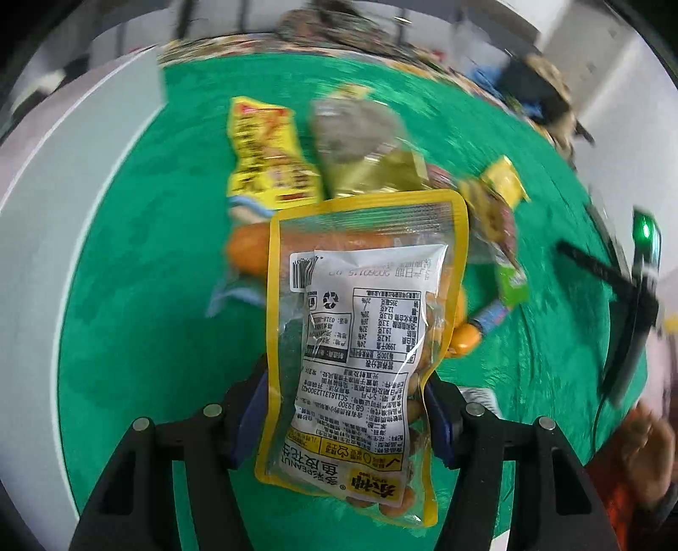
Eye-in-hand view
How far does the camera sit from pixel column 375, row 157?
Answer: 7.3in
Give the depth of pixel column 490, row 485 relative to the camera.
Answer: 1.6in
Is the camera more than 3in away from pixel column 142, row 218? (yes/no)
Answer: yes
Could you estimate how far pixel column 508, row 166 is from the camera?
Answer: 10.9in
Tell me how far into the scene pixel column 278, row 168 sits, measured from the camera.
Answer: 8.2in
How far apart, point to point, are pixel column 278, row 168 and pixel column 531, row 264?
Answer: 11.1in
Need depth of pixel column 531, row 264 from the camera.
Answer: 9.5in
